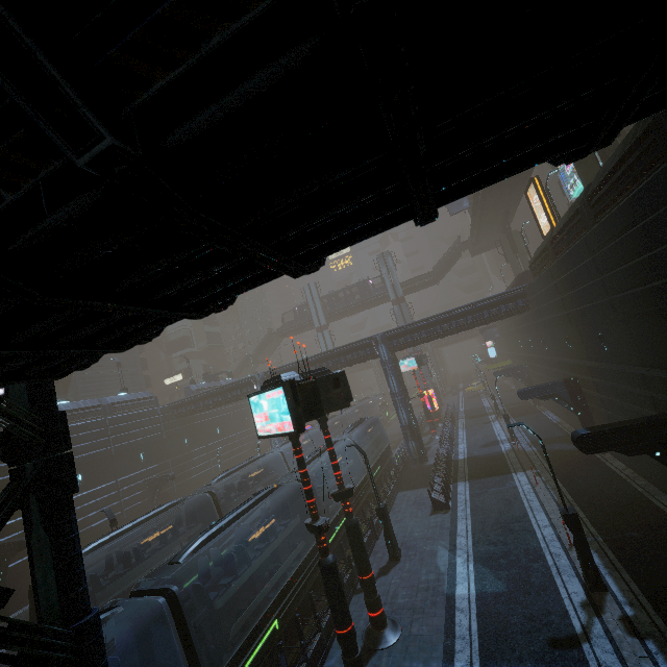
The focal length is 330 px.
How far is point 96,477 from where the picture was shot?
3036 cm

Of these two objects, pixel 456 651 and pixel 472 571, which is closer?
pixel 456 651

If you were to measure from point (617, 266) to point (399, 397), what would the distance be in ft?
65.5

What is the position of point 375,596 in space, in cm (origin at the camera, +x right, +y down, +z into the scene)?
(150, 936, 1186)

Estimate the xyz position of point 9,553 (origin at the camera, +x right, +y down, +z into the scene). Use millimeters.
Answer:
(-21468, 14623, 22125)

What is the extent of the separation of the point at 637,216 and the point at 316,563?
18007mm

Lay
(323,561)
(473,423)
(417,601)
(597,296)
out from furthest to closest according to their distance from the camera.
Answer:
(473,423) → (597,296) → (417,601) → (323,561)

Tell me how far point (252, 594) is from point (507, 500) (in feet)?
45.9

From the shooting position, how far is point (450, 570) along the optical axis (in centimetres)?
1413

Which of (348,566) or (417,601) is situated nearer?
(417,601)

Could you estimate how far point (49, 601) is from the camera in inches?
194

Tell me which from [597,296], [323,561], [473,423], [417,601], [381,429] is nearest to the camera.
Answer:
[323,561]

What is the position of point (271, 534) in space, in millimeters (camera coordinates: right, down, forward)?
(-2632, 8516, 14156)

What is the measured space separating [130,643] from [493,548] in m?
13.9

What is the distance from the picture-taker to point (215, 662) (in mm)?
10102

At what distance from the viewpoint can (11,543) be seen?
2178 cm

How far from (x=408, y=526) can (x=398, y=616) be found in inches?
267

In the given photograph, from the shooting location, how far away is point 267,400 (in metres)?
10.4

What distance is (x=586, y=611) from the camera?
10.4m

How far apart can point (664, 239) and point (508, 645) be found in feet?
41.9

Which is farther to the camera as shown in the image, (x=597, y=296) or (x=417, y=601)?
(x=597, y=296)

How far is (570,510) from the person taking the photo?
1147 cm

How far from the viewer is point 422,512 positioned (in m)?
20.2
